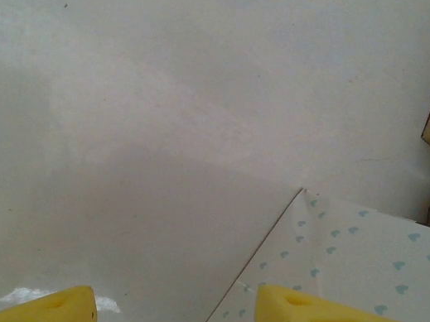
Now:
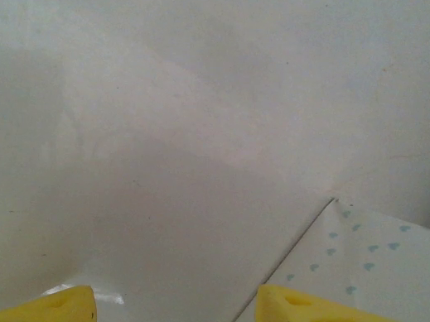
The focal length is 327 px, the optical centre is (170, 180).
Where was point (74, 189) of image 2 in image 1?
[66, 191]
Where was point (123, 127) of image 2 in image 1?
[109, 134]
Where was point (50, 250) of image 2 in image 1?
[44, 246]
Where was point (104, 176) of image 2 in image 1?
[93, 179]
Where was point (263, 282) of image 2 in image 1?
[242, 276]
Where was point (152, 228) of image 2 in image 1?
[137, 225]
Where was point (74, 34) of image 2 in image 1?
[66, 53]
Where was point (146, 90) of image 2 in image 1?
[130, 102]
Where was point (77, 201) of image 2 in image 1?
[69, 201]
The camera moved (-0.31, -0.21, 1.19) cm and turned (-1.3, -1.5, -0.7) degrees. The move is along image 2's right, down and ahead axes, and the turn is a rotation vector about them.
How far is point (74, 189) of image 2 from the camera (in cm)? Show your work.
Match in image 1: (66, 191)
Lens distortion: small
With the camera's turn undone = (66, 191) rotated by (1.3, 1.5, 0.7) degrees = (75, 182)
Parallax in y = 182 - 189 = -7 px, too small to triangulate
Depth by eye ≈ 9.6 cm
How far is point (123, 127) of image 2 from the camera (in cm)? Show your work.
Match in image 1: (109, 134)
Lens distortion: small
With the camera's turn undone = (109, 134) rotated by (1.3, 1.5, 0.7) degrees = (118, 126)
Parallax in x = 118 - 123 = -5 px, too small to triangulate
Depth by eye ≈ 9.8 cm
